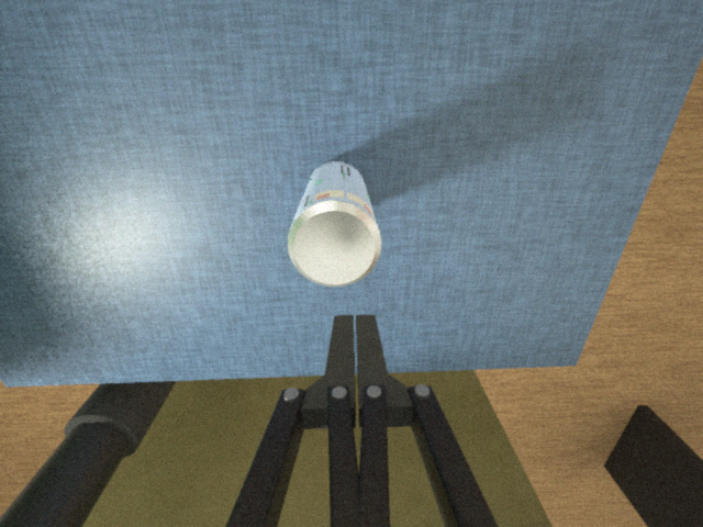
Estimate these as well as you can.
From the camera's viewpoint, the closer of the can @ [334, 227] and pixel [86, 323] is the can @ [334, 227].
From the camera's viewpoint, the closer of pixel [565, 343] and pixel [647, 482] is pixel [565, 343].
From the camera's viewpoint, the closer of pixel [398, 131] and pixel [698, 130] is pixel [398, 131].
